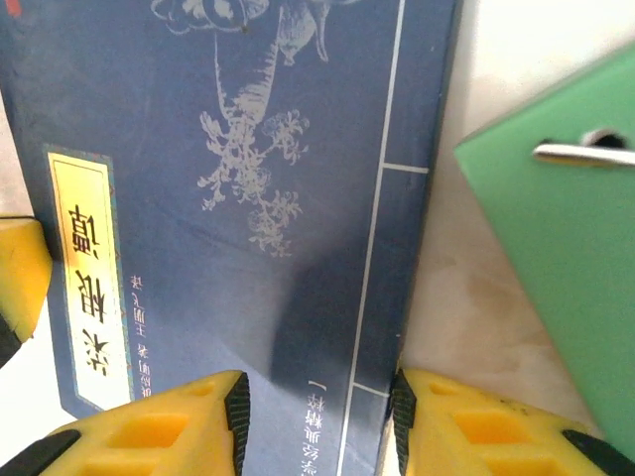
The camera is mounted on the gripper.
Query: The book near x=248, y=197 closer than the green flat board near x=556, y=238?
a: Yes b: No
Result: b
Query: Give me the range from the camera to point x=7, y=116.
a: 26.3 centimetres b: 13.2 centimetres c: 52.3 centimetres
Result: b
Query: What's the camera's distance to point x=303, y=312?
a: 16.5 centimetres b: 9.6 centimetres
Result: b
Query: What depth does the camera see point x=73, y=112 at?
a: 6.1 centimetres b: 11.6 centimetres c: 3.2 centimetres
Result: b
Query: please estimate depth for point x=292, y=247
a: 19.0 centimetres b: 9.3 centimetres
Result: b
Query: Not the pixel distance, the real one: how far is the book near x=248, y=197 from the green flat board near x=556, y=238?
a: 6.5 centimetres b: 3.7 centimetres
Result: a
